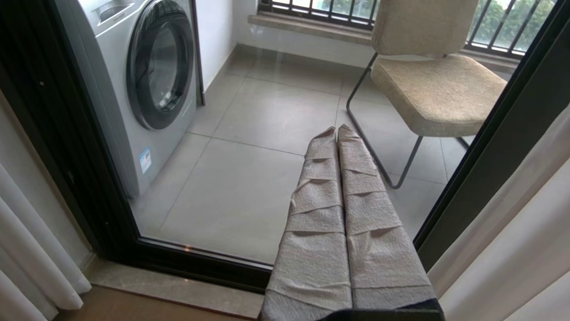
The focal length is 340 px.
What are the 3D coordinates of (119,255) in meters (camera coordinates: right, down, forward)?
(-0.598, 0.344, 1.286)

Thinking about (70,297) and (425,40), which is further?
(425,40)

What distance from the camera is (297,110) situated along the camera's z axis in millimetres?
1792

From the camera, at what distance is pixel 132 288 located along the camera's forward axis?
123.2 centimetres

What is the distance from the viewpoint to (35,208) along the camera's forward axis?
1.007 meters

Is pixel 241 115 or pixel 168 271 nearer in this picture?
pixel 168 271

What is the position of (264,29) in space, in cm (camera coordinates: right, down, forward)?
(-10.8, -72.5, 189.9)

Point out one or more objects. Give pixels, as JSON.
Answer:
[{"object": "washing machine", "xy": [135, 63]}]

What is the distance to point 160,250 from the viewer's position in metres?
1.251

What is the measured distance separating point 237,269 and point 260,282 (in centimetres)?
9.0

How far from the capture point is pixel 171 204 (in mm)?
1441

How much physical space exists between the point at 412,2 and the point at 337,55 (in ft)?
1.789

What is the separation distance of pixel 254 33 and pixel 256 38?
0.026 metres

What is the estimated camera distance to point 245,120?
1.730 m

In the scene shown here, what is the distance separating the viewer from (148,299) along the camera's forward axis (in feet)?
3.950

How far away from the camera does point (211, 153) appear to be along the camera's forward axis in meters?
1.600

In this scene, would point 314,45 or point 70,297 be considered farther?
point 314,45

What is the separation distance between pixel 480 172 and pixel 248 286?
2.799 ft
